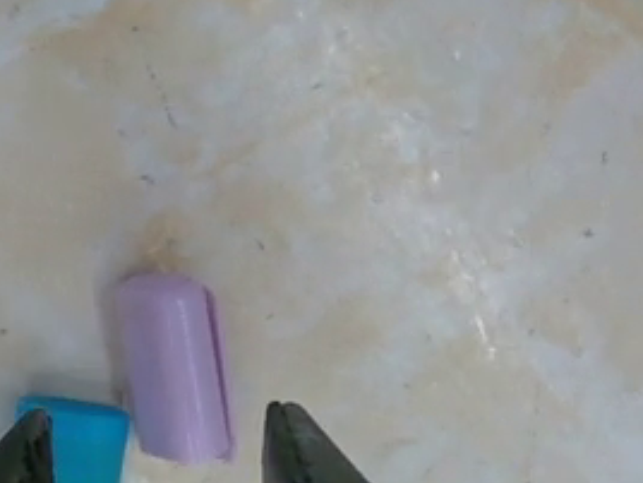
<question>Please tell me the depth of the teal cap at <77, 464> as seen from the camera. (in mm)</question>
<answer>About 223 millimeters.</answer>
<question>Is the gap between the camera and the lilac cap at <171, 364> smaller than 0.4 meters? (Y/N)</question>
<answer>Y.</answer>
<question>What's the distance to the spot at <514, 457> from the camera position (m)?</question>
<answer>About 0.266 meters.</answer>
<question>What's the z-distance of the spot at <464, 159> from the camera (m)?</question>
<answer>About 0.255 meters.</answer>
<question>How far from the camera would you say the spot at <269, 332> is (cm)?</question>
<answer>About 24.6 centimeters.</answer>
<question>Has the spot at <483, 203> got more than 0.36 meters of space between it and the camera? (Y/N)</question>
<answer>N.</answer>
